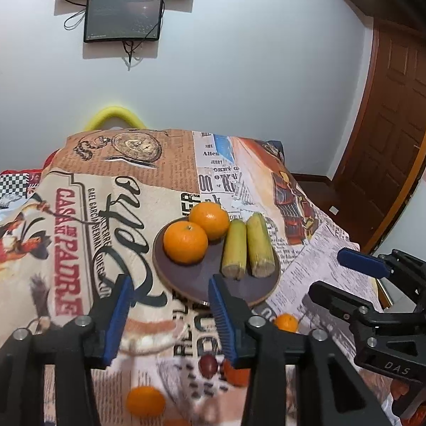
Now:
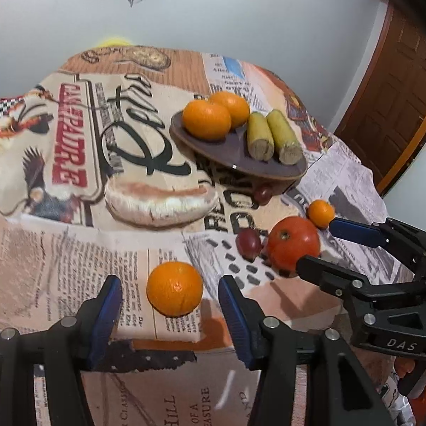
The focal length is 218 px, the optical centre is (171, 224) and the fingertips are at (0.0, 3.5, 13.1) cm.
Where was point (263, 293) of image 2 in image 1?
[215, 401]
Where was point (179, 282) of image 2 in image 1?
[149, 398]
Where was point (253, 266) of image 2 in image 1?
[209, 382]
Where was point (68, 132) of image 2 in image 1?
[65, 259]
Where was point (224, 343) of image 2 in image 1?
out of view
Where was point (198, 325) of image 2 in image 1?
[162, 422]
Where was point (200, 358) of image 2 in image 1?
out of view
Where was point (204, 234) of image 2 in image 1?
[172, 359]
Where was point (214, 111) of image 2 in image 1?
[190, 239]
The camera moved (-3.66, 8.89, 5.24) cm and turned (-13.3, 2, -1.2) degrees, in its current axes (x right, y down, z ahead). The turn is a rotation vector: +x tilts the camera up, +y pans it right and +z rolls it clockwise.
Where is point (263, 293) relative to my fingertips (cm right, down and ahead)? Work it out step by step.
In image 1: (215, 401)
Lens distortion: large, but it mostly cancels out here
With the camera's turn undone = (215, 401) rotated by (13.3, -2, 1.2) degrees = (199, 329)
Parallax in x = 199 - 263 = -64 px
Pixels from centre = 199 - 171 = 28 px
Depth = (focal length · move right - pixels from centre · move ahead) / parallax = (218 · (-3.66) - 28 · 5.24) / (-64) = (-797.88 - 146.72) / (-64) = -944.6 / (-64) = 14.8 cm
Right of the camera ≈ 6.9 cm
Down from the camera ≈ 5.2 cm
From the fingertips = (right, down, depth) - fingertips = (6.9, 5.2, 14.8) - (0.0, 3.5, 13.1) = (6.9, 1.7, 1.7) cm
Between the fingers? no
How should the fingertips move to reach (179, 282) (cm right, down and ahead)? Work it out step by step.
In image 1: (149, 398)
Lens distortion: too large to triangulate
Depth by eye ≈ 13.0 cm
Right of the camera = (x - centre x) · depth / focal length = (179 - 171) · 13.0 / 218 = 0.5 cm
Down from the camera = (y - centre y) · depth / focal length = (282 - 224) · 13.0 / 218 = 3.5 cm
From the fingertips = (right, down, depth) - fingertips = (0.5, 3.5, 13.0) - (0.0, 3.5, 13.1) = (0.5, 0.0, -0.1) cm
Between the fingers? yes
